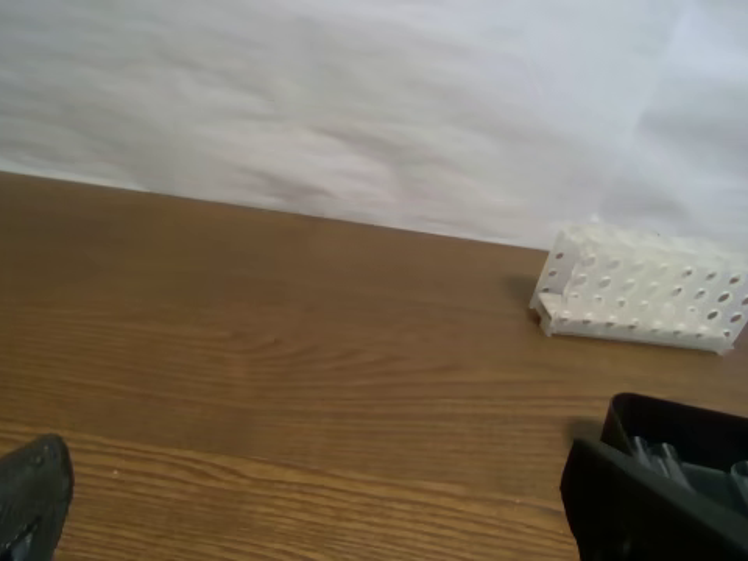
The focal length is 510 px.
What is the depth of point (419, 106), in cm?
55.2
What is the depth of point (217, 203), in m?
0.623
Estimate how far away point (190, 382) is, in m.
0.355
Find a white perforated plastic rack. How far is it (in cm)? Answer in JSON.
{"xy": [641, 287], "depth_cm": 43.8}
